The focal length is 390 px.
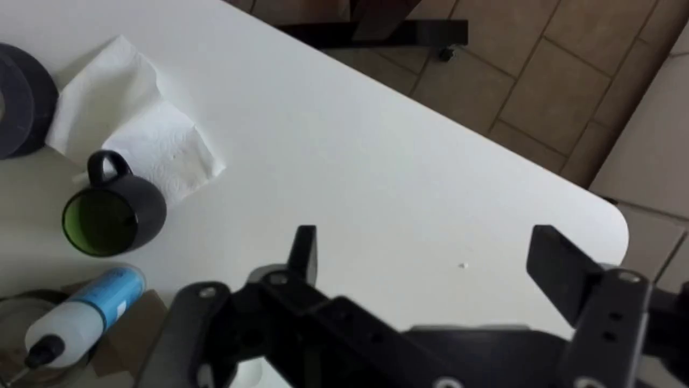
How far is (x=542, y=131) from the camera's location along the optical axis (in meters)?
1.434

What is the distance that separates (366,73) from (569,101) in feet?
2.431

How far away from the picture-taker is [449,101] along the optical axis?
1.392 m

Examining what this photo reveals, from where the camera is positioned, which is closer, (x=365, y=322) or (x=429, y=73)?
(x=365, y=322)

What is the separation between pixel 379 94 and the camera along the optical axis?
0.581 metres

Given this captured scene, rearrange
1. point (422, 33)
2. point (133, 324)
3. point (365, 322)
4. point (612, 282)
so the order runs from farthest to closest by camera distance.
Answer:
point (422, 33)
point (133, 324)
point (612, 282)
point (365, 322)

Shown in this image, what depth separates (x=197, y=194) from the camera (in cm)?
59.1

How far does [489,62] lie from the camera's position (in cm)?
137.5

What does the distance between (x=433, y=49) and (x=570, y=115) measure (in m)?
0.558

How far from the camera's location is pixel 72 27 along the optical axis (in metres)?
0.537

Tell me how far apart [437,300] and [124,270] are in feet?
1.593

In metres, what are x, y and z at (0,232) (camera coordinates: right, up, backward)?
(-0.508, -0.055, -0.581)

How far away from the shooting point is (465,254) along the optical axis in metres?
0.640

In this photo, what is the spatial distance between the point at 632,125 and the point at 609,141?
0.295 feet

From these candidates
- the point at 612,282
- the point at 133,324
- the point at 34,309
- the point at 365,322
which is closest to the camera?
the point at 365,322

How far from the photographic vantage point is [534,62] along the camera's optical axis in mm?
1387

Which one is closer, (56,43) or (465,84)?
(56,43)

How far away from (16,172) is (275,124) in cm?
37.7

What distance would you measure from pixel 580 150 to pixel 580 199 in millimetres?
971

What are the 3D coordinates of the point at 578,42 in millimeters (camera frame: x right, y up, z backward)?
(813, 535, -1385)

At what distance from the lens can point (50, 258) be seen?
0.594 m

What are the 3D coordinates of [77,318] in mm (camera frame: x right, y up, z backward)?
(-306, -141, -451)

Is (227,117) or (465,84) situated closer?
(227,117)
